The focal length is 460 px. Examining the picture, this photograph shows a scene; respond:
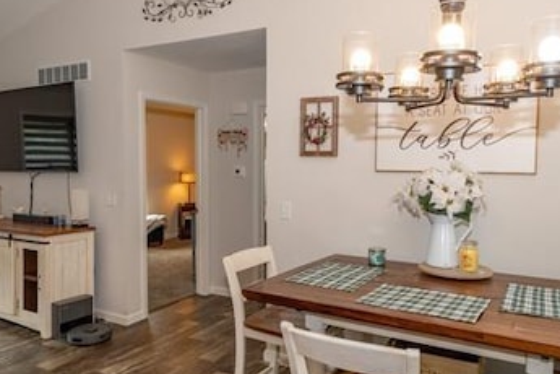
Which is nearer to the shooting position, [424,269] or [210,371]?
[424,269]

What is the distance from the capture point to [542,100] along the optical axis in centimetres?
235

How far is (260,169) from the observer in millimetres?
4622

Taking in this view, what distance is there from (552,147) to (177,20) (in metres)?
2.82

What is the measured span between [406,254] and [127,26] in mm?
2939

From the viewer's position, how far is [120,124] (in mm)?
4011

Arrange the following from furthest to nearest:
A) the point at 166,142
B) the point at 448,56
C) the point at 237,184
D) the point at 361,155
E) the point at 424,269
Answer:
the point at 166,142 → the point at 237,184 → the point at 361,155 → the point at 424,269 → the point at 448,56

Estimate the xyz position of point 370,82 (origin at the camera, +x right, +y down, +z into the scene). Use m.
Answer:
(0.40, -0.45, 1.96)

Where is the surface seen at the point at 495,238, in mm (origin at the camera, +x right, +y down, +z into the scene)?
(1224, 291, 2501)

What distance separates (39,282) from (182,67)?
7.43 feet

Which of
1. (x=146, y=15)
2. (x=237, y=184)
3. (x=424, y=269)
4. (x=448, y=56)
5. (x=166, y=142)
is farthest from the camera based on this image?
(x=166, y=142)

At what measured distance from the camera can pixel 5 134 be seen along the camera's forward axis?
15.1 feet

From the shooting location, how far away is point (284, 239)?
3198mm

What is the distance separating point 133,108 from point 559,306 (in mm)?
3499

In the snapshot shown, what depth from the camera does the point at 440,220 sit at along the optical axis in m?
2.25

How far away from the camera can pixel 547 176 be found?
2359mm

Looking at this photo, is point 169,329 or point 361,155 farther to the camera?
point 169,329

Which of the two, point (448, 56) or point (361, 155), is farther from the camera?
point (361, 155)

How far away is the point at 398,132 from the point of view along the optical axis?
9.03ft

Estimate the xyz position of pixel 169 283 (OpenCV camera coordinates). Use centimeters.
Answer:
(-127, 113, 543)

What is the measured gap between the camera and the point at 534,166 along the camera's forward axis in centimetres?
239

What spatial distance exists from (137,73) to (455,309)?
334cm

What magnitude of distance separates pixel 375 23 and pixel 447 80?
1276 millimetres
